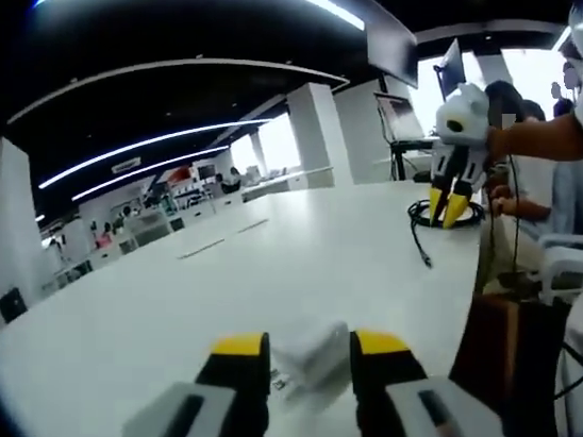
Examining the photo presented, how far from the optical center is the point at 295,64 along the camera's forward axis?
133.02 inches

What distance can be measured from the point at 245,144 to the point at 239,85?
98.55 inches

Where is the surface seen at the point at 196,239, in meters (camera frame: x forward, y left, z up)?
(0.717, 0.327, -0.070)

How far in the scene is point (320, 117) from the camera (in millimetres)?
4292

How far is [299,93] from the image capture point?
436.8cm

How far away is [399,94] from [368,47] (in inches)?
165.65

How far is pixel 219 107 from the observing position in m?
4.34

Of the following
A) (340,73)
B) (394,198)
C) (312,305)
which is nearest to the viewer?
(312,305)

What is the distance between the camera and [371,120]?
4.47 metres

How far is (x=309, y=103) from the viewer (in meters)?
4.30

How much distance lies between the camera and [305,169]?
16.140 ft

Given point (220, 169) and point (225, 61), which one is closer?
point (225, 61)

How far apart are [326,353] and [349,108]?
5550 millimetres

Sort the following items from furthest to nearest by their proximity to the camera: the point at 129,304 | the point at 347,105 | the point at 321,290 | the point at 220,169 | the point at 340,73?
the point at 220,169 > the point at 347,105 > the point at 340,73 > the point at 129,304 > the point at 321,290

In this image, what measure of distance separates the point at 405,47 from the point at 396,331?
1271 millimetres

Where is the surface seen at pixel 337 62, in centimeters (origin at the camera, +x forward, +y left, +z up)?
(356.7, -84.4, 310.1)

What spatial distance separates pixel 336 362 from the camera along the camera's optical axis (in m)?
0.13

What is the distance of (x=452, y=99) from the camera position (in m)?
0.21

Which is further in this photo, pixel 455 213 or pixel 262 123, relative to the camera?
pixel 262 123

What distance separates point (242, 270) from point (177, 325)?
153mm

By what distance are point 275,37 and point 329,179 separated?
2901 mm

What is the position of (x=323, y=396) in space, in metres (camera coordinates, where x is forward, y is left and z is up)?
(0.113, -0.019, -0.117)

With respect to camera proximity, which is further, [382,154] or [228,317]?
[382,154]
